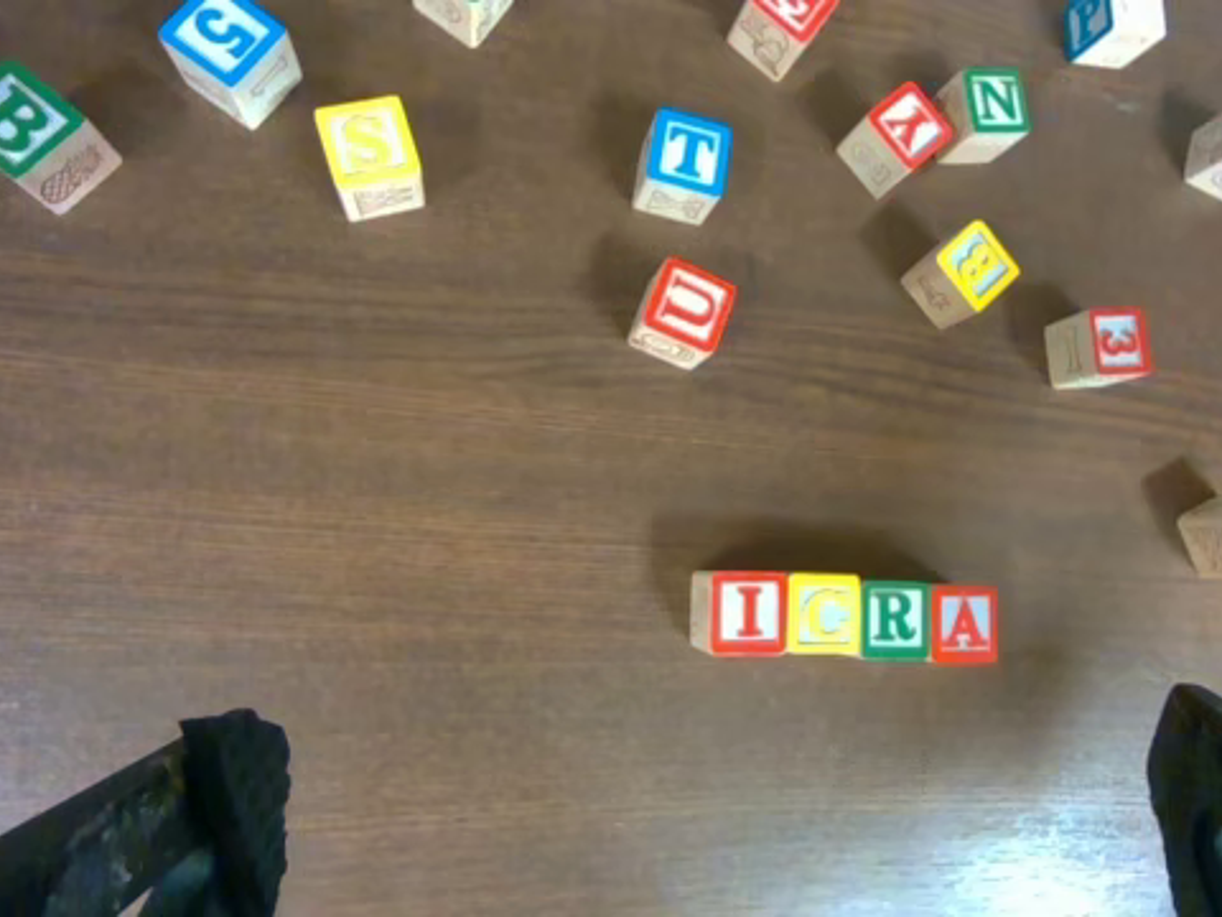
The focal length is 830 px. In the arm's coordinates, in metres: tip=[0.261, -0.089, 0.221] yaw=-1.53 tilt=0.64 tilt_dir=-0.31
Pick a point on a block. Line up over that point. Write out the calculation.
Block: pixel (11, 115)
Where the gripper would land: (536, 626)
Offset right in the picture ~ -0.177 m
Offset up in the picture ~ 0.164 m
Picture right, in the arm's axes = (cos(yaw), sin(yaw)) = (cos(-1.53), sin(-1.53)) = (0.041, -0.999)
Picture up, in the arm's axes = (-sin(yaw), cos(yaw)) = (0.999, 0.041)
Move = offset right * picture right + offset up * picture up = -0.177 * (0.041, -0.999) + 0.164 * (0.999, 0.041) = (0.157, 0.184) m
Target = tip + move = (0.261, -0.089) + (0.157, 0.184) = (0.418, 0.095) m
Distance to move = sqrt(0.157**2 + 0.184**2) = 0.242 m
Lined up before moving (within 0.02 m)? 0.242 >= 0.02, so no
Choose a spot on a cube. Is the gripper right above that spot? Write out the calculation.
Cube: pixel (367, 138)
Where the gripper would land: (536, 626)
Offset right in the picture ~ -0.069 m
Offset up in the picture ~ 0.173 m
Picture right, in the arm's axes = (cos(yaw), sin(yaw)) = (cos(-1.53), sin(-1.53)) = (0.041, -0.999)
Picture up, in the arm's axes = (-sin(yaw), cos(yaw)) = (0.999, 0.041)
Move = offset right * picture right + offset up * picture up = -0.069 * (0.041, -0.999) + 0.173 * (0.999, 0.041) = (0.170, 0.076) m
Target = tip + move = (0.261, -0.089) + (0.170, 0.076) = (0.431, -0.013) m
Distance to move = sqrt(0.170**2 + 0.076**2) = 0.186 m
Lined up (within 0.02 m)? 0.186 >= 0.02, so no
